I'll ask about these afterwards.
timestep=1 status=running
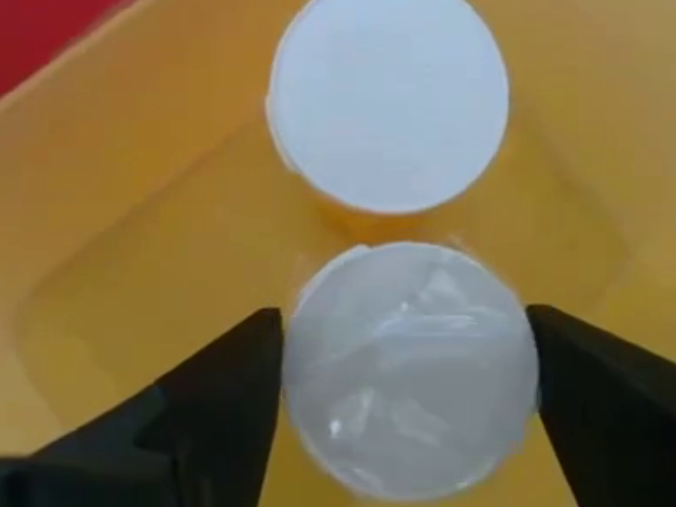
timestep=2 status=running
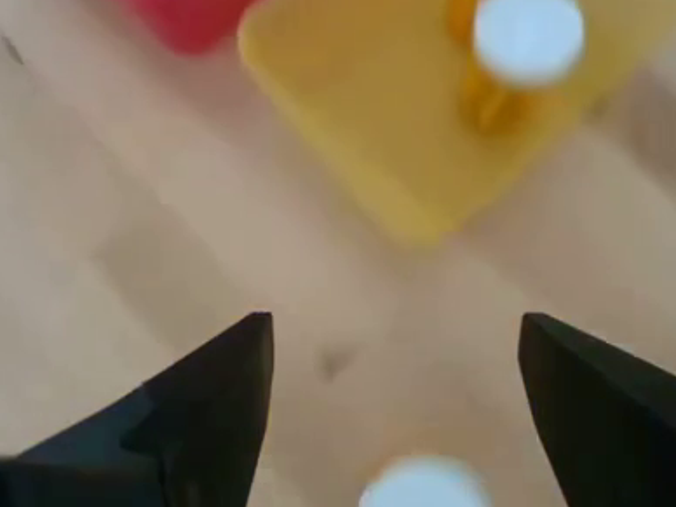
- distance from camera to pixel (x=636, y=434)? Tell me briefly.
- Close to 7.0 cm.
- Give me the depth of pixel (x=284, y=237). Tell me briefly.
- 28.4 cm.
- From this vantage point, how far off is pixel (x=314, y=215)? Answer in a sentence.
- Pixel (x=314, y=215) sits about 28.6 cm away.
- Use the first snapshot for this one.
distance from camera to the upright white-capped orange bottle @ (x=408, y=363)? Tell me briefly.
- Somewhere near 9.5 cm.
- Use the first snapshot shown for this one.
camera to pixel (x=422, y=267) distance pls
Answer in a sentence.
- I'd estimate 9.8 cm.
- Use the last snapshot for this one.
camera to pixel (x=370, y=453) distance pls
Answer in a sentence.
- I'd say 25.9 cm.
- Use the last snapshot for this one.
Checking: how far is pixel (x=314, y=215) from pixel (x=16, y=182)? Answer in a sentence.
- I get 15.9 cm.
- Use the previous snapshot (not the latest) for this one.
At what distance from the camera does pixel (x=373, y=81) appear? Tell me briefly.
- 10.3 cm, roughly.
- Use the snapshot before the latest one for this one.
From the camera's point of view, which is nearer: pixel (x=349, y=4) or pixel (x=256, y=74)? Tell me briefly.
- Pixel (x=349, y=4), by the look of it.
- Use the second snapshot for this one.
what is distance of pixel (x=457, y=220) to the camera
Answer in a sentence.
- That's 27.9 cm.
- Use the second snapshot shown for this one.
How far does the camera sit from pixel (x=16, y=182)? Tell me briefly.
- 29.8 cm from the camera.
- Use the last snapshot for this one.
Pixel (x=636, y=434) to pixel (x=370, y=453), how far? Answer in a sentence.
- I'd say 20.3 cm.
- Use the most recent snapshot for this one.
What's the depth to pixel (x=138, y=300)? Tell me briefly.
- Somewhere near 28.1 cm.
